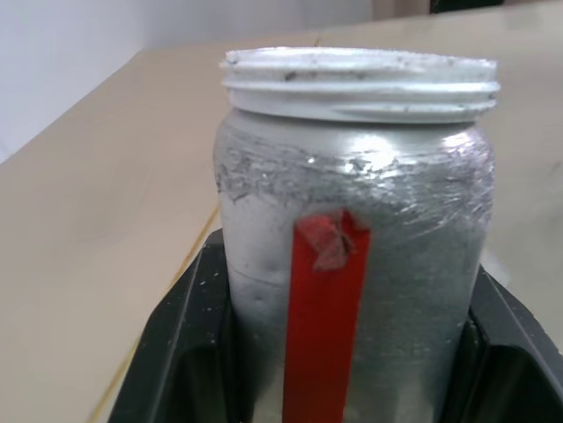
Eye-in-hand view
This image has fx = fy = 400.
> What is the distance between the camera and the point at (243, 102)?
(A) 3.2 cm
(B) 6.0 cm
(B) 6.0 cm
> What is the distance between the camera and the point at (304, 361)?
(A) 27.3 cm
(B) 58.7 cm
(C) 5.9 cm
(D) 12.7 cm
(C) 5.9 cm
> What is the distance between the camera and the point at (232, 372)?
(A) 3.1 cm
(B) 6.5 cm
(B) 6.5 cm
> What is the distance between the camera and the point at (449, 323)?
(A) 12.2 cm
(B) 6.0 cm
(B) 6.0 cm
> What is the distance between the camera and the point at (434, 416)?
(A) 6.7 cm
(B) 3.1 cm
(A) 6.7 cm
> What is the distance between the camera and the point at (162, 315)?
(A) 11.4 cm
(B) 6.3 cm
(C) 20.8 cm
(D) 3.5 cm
(B) 6.3 cm
